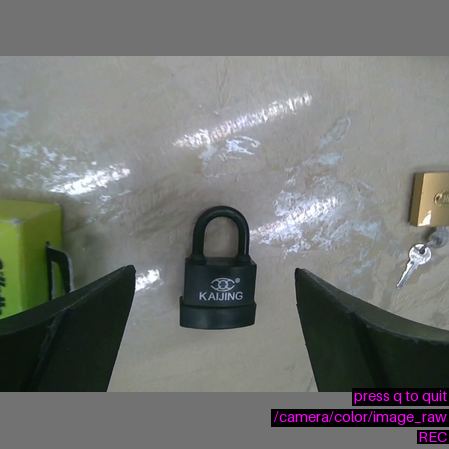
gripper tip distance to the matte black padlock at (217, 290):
0.05 metres
